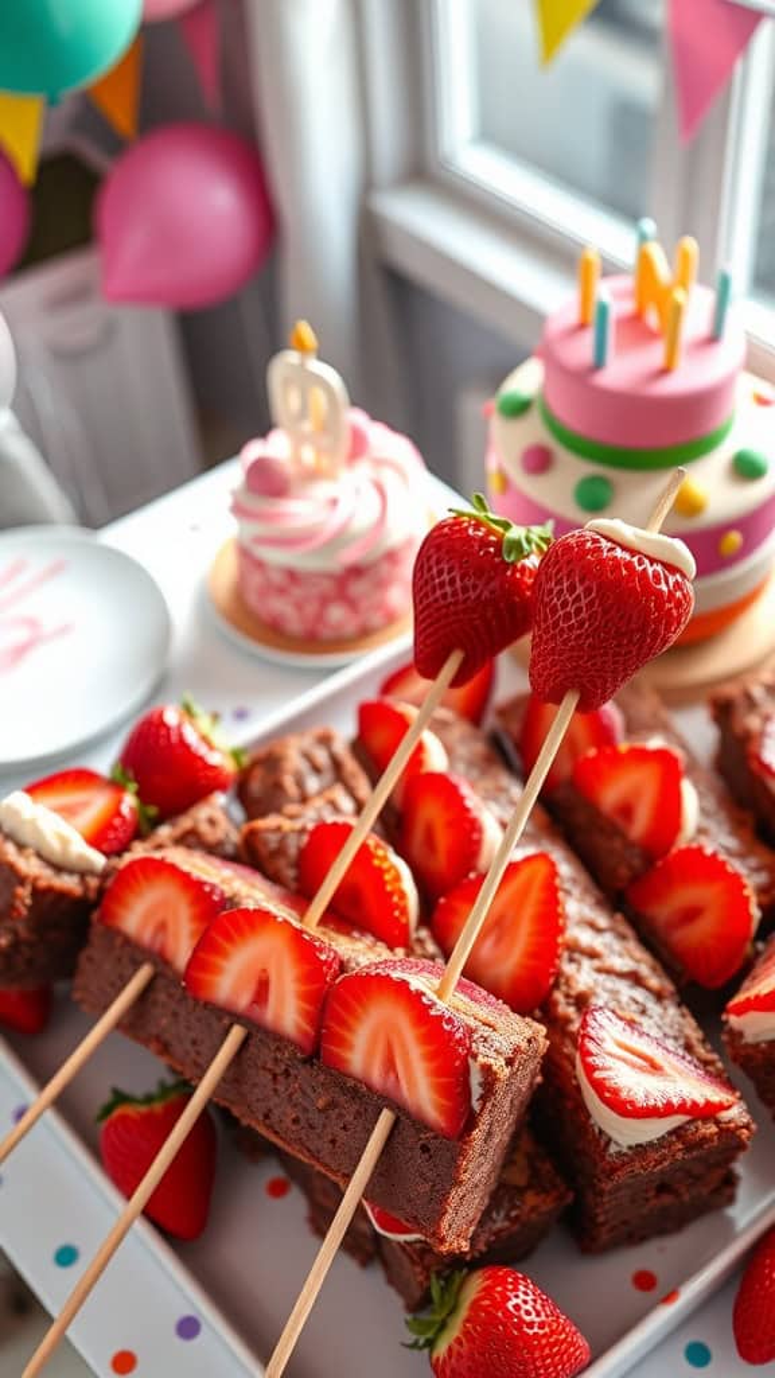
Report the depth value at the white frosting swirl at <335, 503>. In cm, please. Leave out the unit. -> 87.3
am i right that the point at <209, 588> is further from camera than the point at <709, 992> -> Yep.
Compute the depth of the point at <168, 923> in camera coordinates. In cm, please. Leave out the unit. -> 73.1
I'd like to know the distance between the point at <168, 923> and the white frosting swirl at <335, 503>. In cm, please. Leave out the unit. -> 21.3
